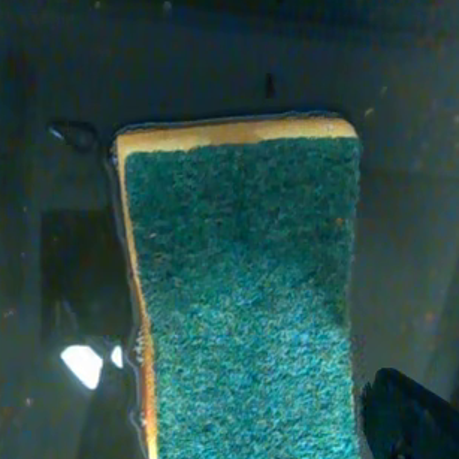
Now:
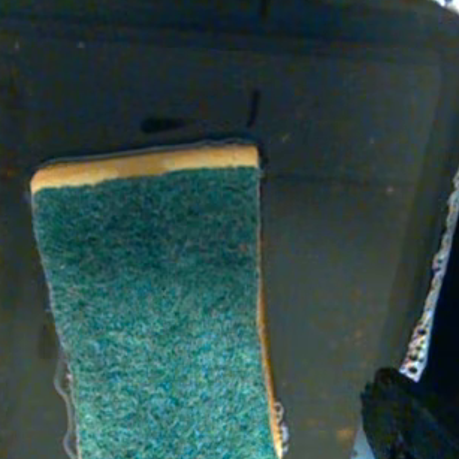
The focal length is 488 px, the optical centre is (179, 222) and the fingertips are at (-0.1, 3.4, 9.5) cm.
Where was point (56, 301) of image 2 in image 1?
[143, 270]
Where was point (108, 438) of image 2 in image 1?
[186, 412]
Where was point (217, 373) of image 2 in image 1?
[300, 349]
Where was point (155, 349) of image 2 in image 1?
[236, 324]
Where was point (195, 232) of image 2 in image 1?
[289, 204]
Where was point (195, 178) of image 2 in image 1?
[293, 148]
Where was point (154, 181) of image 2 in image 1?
[249, 150]
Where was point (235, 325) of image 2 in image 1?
[325, 301]
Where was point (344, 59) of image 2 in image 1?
[437, 33]
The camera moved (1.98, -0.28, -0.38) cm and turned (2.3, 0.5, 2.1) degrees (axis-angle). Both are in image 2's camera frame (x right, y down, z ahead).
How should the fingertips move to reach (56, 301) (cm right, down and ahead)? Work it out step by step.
Same point in image 1: (143, 270)
Lens distortion: small
Without the rotation = (143, 270) rotated by (-2.3, -0.5, -2.1) degrees = (141, 291)
Shift in x = 141 - 56 = 85 px
Pixels from centre = 141 - 179 = -38 px
Depth = (focal length * move right - pixels from centre * move ahead) / shift = (488 * 1.98 - (-38) * (-0.38)) / 85 = (966.24 - 14.44) / 85 = 951.8 / 85 = 11.2 cm
Right of the camera = (x - centre x) * depth / focal length = (56 - 179) * 11.2 / 488 = -2.8 cm
Down from the camera = (y - centre y) * depth / focal length = (301 - 222) * 11.2 / 488 = 1.8 cm
Offset = (right, down, depth) - fingertips = (-2.8, 1.8, 11.2) - (-0.1, 3.4, 9.5) = (-2.7, -1.6, 1.7) cm
Between the fingers? no
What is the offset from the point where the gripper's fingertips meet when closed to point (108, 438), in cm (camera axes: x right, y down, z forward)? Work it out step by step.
Same point in image 1: (186, 412)
Lens distortion: small
Without the rotation = (186, 412) rotated by (-2.3, -0.5, -2.1) degrees = (189, 435)
Shift in x = 189 - 108 = 81 px
Pixels from centre = 189 - 179 = 10 px
Depth = (focal length * move right - pixels from centre * move ahead) / shift = (488 * 1.98 - 10 * (-0.38)) / 81 = (966.24 - (-3.8)) / 81 = 970.04 / 81 = 12.0 cm
Right of the camera = (x - centre x) * depth / focal length = (108 - 179) * 12.0 / 488 = -1.7 cm
Down from the camera = (y - centre y) * depth / focal length = (438 - 222) * 12.0 / 488 = 5.3 cm
Offset = (right, down, depth) - fingertips = (-1.7, 5.3, 12.0) - (-0.1, 3.4, 9.5) = (-1.6, 1.9, 2.5) cm
Between the fingers? no
